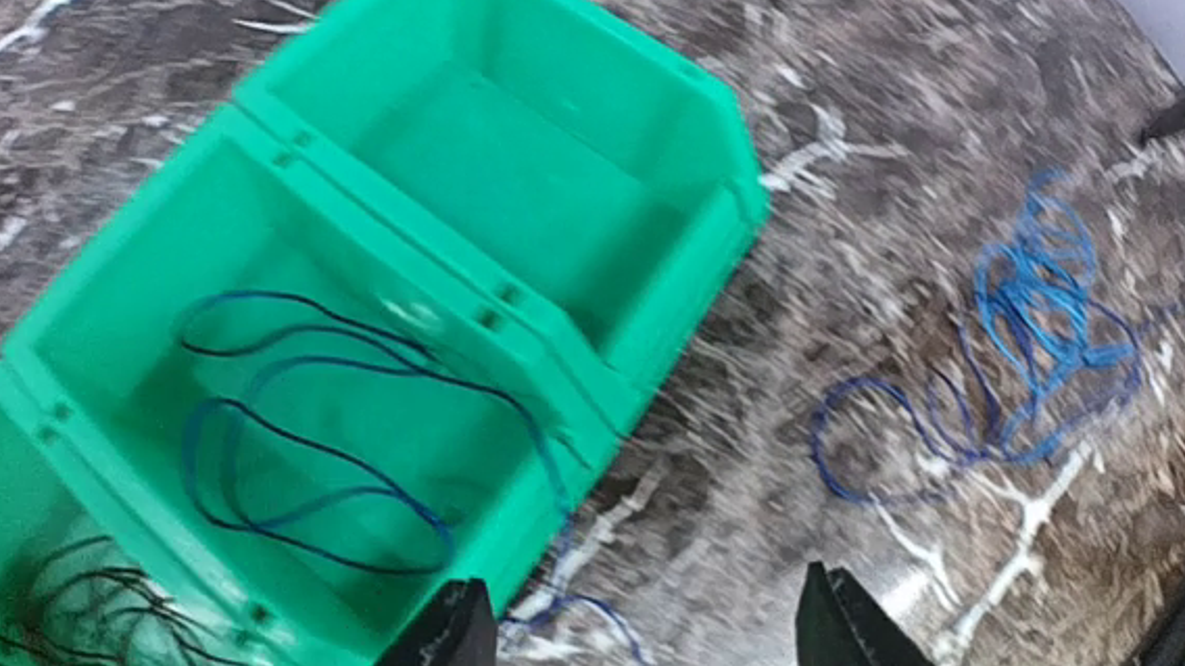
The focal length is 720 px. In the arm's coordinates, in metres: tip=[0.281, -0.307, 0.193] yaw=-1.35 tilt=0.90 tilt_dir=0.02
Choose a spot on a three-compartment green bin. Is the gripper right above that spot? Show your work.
Three-compartment green bin: at (474, 165)
Going straight down, the gripper lands at: (536, 576)
Gap right in the picture ~ -0.034 m
Gap up in the picture ~ 0.173 m
Picture right, in the arm's axes = (cos(yaw), sin(yaw)) = (cos(-1.35), sin(-1.35)) = (0.219, -0.976)
Picture up, in the arm's axes = (-sin(yaw), cos(yaw)) = (0.976, 0.219)
Move = gap right * picture right + gap up * picture up = -0.034 * (0.219, -0.976) + 0.173 * (0.976, 0.219) = (0.161, 0.071) m
Target = tip + move = (0.281, -0.307) + (0.161, 0.071) = (0.442, -0.236) m
Distance to move = sqrt(0.161**2 + 0.071**2) = 0.176 m
Lined up (within 0.02 m)? 0.176 >= 0.02, so no
